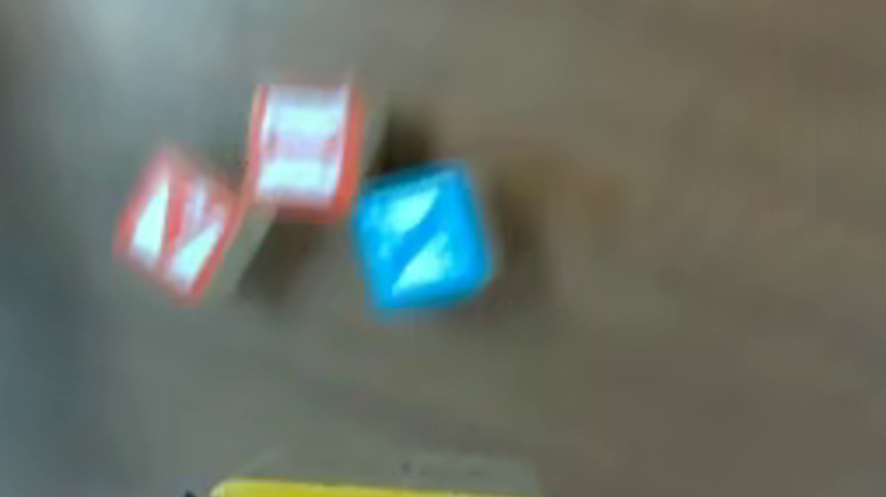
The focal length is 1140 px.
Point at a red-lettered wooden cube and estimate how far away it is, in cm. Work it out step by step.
Location: (316, 131)
Edges: (307, 214), (320, 85)
Span in the image = √((320 − 307)² + (214 − 85)²) = 130 px
Physical span ≈ 3.4 cm
Depth = focal length × physical span ÷ span in the image = 1140 × 3.4 ÷ 130 = 29.8 cm
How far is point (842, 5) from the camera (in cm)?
29.6
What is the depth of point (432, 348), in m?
0.322
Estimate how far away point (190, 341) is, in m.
0.339
